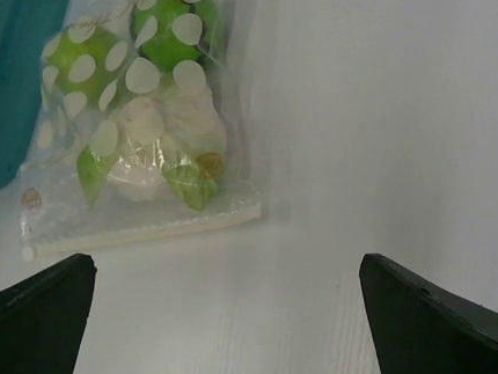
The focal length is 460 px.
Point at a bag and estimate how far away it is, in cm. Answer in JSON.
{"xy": [136, 158], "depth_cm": 35.3}
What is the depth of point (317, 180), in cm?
36.2
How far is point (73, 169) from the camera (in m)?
0.407
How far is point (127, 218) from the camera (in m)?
0.392
